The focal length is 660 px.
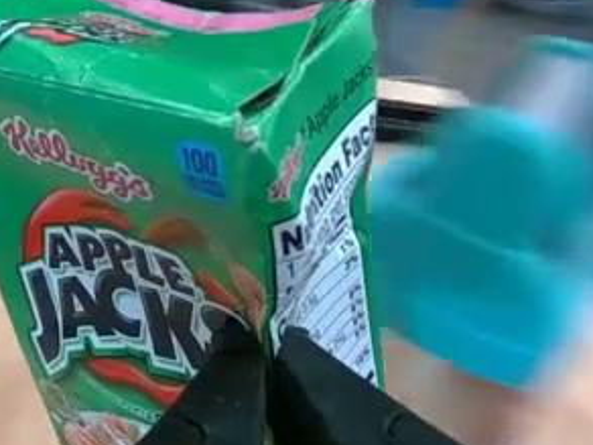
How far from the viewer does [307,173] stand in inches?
3.85

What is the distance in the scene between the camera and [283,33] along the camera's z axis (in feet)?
0.332

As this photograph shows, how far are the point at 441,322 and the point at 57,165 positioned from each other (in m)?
0.125

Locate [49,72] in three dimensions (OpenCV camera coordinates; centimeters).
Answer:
(-3.7, -2.3, 9.5)

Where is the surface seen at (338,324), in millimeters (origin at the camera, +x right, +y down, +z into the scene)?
(7, 18, 119)

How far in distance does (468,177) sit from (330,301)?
0.254ft

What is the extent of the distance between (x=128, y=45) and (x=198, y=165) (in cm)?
2.4

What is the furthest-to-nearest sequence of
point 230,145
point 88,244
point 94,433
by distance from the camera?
point 94,433
point 88,244
point 230,145

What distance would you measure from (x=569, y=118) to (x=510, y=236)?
0.138 ft

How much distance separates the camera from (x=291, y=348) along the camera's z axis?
94 millimetres

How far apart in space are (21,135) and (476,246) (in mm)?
122

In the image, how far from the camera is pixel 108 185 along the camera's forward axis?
0.099 m

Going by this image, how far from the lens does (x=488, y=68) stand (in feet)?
12.658

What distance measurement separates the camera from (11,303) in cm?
12.6

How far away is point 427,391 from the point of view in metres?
0.214

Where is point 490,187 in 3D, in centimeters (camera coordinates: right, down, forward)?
(4.8, -0.9, 17.5)

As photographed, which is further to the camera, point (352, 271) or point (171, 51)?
point (352, 271)

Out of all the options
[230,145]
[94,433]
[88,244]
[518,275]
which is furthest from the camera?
[518,275]

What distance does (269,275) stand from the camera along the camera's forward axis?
95 millimetres

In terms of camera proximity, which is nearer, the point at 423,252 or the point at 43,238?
the point at 43,238

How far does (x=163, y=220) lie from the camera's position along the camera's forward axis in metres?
0.098

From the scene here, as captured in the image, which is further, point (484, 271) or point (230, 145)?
point (484, 271)

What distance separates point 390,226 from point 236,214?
0.108 m
